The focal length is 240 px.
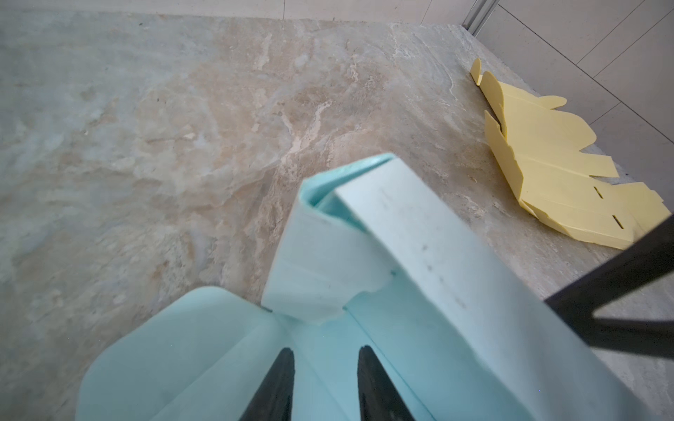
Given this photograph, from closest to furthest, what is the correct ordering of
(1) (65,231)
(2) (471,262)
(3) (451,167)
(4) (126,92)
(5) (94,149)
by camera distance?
(2) (471,262)
(1) (65,231)
(5) (94,149)
(4) (126,92)
(3) (451,167)

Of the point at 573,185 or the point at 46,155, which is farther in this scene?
the point at 573,185

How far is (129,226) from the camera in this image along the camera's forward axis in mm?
149

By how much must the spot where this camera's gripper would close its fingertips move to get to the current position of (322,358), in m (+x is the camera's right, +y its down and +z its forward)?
(-0.001, 0.025, 0.048)

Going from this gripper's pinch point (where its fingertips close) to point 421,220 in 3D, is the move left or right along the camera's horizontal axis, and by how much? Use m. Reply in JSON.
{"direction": "right", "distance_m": 0.029}

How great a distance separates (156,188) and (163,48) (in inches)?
6.30

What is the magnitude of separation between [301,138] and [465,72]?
35.8 cm

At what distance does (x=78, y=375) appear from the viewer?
4.40 inches

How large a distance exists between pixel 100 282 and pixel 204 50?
23.2cm

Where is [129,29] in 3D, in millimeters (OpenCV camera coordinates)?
(-193, -179, 232)

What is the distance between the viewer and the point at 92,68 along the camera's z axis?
19.8 centimetres

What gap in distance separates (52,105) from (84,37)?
0.09 meters

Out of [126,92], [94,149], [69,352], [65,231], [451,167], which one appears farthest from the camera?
[451,167]

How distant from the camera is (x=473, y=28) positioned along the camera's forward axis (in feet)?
1.79

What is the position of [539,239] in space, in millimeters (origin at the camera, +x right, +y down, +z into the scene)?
(227, 16, 249)

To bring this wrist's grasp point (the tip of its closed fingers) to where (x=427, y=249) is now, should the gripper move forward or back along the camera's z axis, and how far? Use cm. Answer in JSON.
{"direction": "back", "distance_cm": 3.0}

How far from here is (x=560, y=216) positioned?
10.95 inches

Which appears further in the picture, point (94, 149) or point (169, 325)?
point (94, 149)

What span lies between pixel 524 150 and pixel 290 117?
1.054ft

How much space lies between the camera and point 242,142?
204 mm

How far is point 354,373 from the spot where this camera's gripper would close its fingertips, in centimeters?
6.3

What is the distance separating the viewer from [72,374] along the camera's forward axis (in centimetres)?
11.1

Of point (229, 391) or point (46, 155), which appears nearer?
point (229, 391)

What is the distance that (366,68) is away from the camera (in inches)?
12.52

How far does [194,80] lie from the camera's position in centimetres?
22.3

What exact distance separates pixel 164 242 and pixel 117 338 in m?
0.05

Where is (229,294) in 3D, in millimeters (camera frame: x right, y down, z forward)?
(-59, 41, 144)
